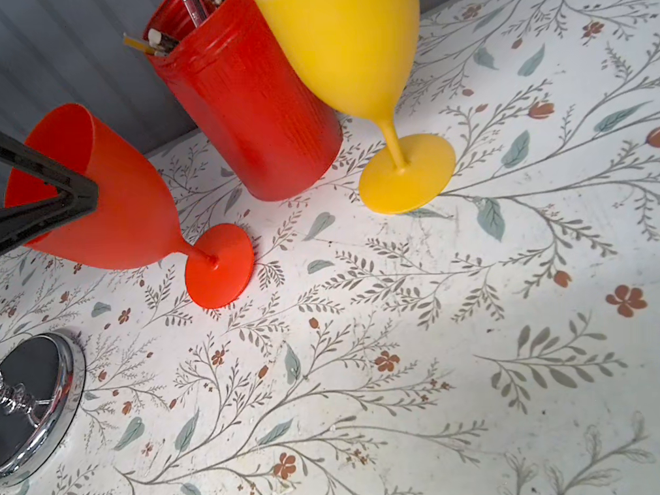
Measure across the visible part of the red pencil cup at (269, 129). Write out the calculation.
Physical size ≈ 14.8 cm
Edge pixels: (202, 26), (307, 188)
Size in the image = √((307 - 202)² + (188 - 26)²) = 193 px
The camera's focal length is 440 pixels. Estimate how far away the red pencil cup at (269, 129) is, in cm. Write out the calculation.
Distance from the camera = focal length × physical size / size in the image = 440 × 14.8 / 193 = 33.7 cm
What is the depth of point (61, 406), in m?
0.407
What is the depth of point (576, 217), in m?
0.263
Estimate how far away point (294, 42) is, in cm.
24.0
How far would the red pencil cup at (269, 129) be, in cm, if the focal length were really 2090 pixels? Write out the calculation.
Distance from the camera = focal length × physical size / size in the image = 2090 × 14.8 / 193 = 160.3 cm
